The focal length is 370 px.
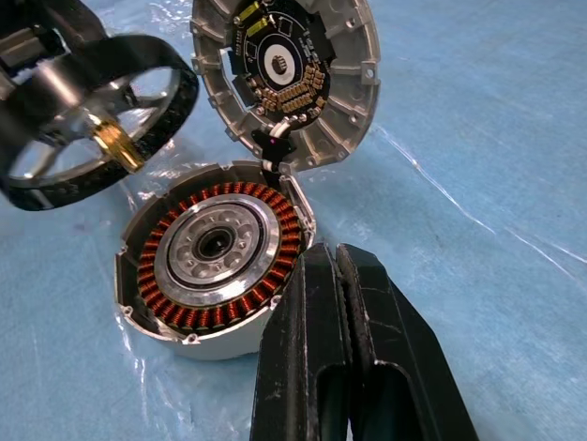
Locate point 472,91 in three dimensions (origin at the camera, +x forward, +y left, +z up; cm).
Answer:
(24.1, -11.6, 8.4)

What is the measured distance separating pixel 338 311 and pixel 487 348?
11.3 cm

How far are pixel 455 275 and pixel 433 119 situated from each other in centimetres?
10.9

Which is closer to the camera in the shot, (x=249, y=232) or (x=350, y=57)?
(x=350, y=57)

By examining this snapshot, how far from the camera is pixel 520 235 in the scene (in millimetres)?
176

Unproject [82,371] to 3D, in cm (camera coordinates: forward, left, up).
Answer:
(17.9, 10.3, -7.4)

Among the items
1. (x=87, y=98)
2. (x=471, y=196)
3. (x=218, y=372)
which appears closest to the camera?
(x=87, y=98)

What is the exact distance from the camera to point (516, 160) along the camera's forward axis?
0.20m

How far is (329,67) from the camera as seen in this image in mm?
144

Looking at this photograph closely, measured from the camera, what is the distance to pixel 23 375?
0.603 feet

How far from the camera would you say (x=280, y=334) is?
67 mm

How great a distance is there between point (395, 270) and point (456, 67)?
167 mm

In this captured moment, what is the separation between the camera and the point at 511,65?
0.25m

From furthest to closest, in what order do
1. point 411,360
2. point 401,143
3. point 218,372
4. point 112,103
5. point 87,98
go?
point 401,143 → point 218,372 → point 112,103 → point 87,98 → point 411,360

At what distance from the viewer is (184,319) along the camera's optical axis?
151 millimetres

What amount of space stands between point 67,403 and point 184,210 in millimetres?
105

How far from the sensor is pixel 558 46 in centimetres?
24.8

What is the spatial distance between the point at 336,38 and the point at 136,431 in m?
0.18

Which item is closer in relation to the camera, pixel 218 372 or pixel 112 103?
pixel 112 103

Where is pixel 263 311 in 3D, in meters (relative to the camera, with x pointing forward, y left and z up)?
(0.143, 0.011, -0.035)

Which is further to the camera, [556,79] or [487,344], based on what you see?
[556,79]

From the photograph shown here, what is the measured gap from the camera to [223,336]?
14.3 centimetres

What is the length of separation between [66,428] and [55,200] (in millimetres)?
104
